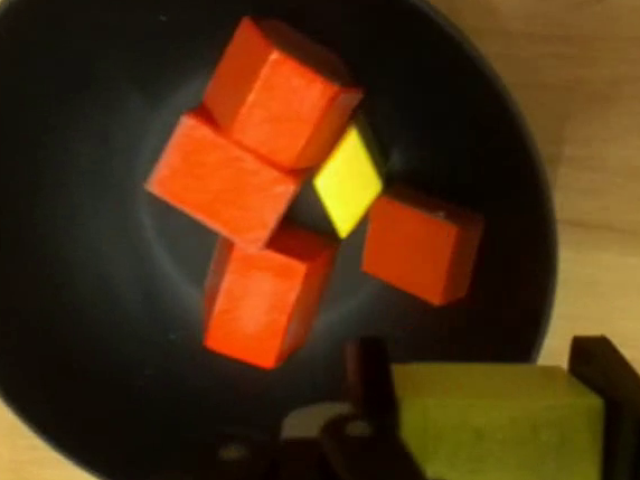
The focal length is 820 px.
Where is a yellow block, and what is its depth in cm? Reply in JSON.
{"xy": [350, 184], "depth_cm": 24.0}
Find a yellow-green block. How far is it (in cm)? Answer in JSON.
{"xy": [499, 434], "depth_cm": 14.7}
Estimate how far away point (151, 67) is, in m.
0.254
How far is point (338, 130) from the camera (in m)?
0.240
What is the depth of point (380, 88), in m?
0.251
